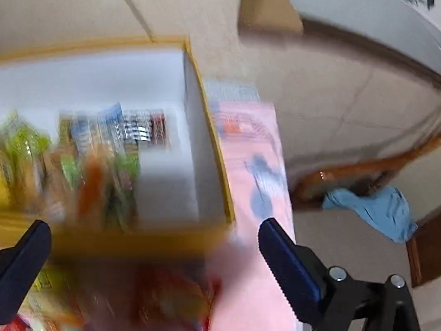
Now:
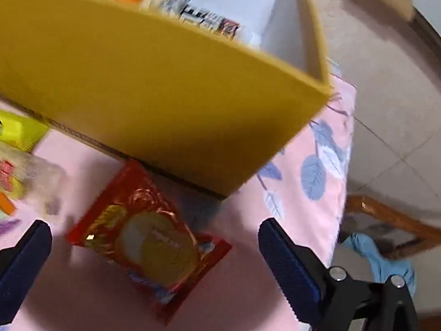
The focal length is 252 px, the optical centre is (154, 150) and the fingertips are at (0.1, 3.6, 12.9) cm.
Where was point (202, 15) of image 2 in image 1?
[134, 117]
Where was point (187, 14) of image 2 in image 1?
[124, 124]
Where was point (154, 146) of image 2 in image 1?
[148, 252]
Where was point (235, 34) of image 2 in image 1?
[164, 125]
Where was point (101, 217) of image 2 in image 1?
[142, 304]
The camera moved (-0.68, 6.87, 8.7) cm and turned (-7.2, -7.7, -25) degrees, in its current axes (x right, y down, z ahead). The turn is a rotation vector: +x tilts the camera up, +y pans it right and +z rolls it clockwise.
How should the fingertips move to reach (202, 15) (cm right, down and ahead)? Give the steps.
Match in image 1: (134, 117)
Lens distortion: too large to triangulate
Depth by eye ≈ 22.6 cm
Right of the camera ≈ 4.9 cm
Down from the camera ≈ -13.7 cm
Offset = (right, down, depth) − fingertips = (4.9, -13.7, 22.6) − (0.1, 3.6, 12.9) = (4.8, -17.3, 9.7) cm
If I closed now, would that point be between the fingertips? no
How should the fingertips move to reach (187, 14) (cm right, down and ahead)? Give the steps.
Match in image 1: (124, 124)
Lens distortion: too large to triangulate
Depth by eye ≈ 22.3 cm
Right of the camera ≈ 3.3 cm
Down from the camera ≈ -13.6 cm
Offset = (right, down, depth) − fingertips = (3.3, -13.6, 22.3) − (0.1, 3.6, 12.9) = (3.2, -17.2, 9.4) cm
If I closed now, would that point be between the fingertips? no
